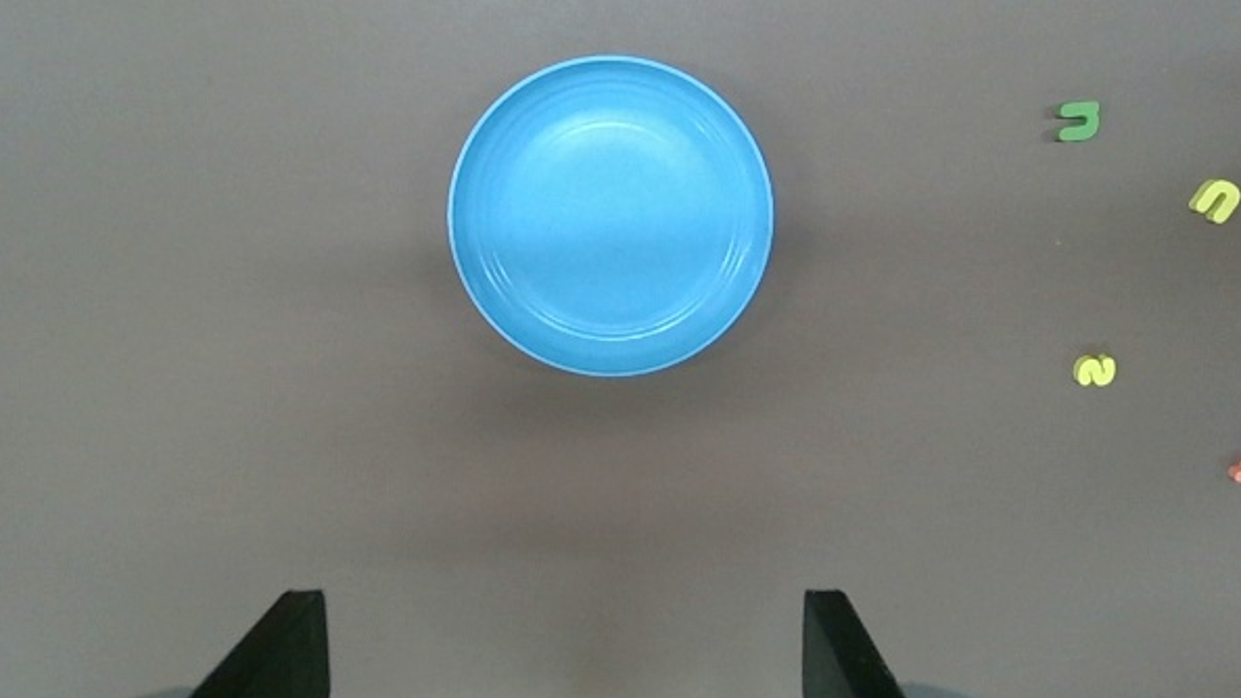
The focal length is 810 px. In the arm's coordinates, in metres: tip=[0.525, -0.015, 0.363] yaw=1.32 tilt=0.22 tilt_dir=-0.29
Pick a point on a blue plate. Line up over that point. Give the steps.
Blue plate: pixel (609, 193)
Going straight down, the gripper lands at: (605, 227)
Gap right in the picture ≈ 0.003 m
Gap up in the picture ≈ 0.021 m
Picture right, in the arm's axes = (cos(yaw), sin(yaw)) = (cos(1.32), sin(1.32)) = (0.248, 0.969)
Picture up, in the arm's axes = (-sin(yaw), cos(yaw)) = (-0.969, 0.248)
Move = gap right × picture right + gap up × picture up = 0.003 × (0.248, 0.969) + 0.021 × (-0.969, 0.248) = (-0.020, 0.008) m
New position = tip + move = (0.525, -0.015) + (-0.020, 0.008) = (0.505, -0.007) m
Distance to move = √((-0.020)² + 0.008²) = 0.022 m
Lined up to begin with (within 0.02 m)? 0.022 ≥ 0.02, so no
